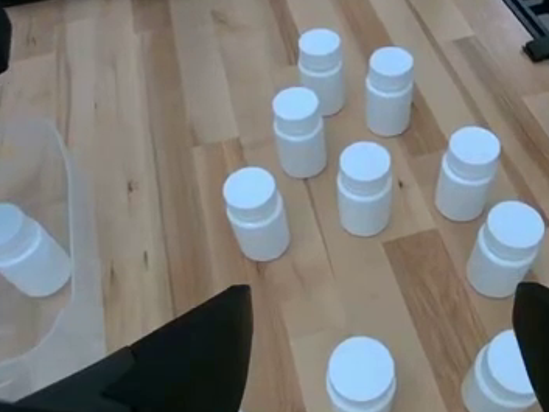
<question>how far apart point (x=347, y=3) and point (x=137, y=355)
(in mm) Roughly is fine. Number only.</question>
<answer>567</answer>
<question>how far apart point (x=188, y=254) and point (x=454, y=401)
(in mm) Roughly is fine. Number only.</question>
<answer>225</answer>
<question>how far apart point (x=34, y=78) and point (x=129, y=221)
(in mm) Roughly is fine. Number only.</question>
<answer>231</answer>
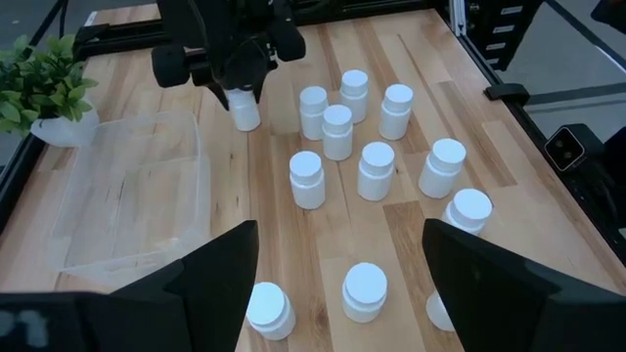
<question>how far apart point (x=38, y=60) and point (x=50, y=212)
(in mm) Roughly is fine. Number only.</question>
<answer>199</answer>
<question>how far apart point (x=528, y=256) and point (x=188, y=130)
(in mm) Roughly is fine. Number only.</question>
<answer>486</answer>
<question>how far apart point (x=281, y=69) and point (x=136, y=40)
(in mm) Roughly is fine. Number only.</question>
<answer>314</answer>
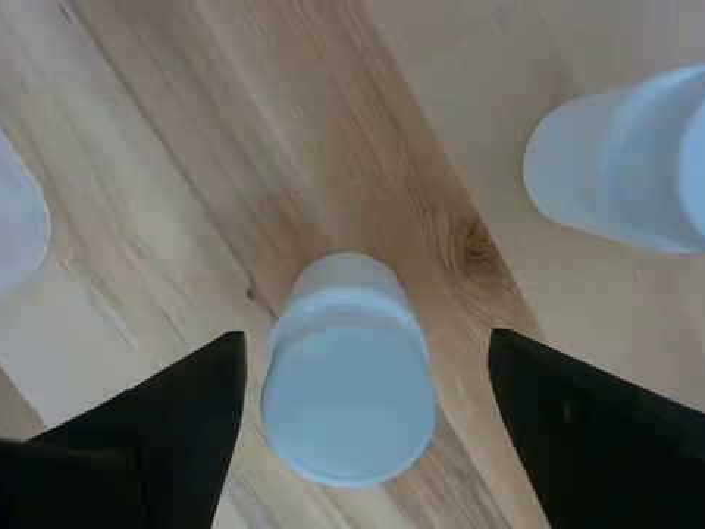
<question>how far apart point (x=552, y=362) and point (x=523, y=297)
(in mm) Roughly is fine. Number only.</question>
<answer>79</answer>
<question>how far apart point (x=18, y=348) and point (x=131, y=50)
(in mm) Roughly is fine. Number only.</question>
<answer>113</answer>
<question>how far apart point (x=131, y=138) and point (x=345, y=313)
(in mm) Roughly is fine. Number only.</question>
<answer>102</answer>
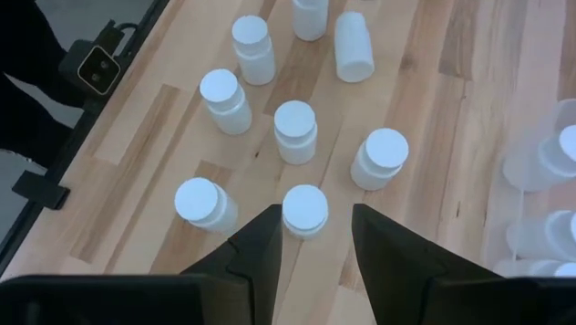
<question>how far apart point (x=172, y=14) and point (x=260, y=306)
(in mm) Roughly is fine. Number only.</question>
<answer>432</answer>
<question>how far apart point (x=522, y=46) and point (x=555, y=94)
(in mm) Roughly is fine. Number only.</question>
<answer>70</answer>
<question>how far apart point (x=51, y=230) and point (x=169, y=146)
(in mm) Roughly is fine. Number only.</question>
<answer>148</answer>
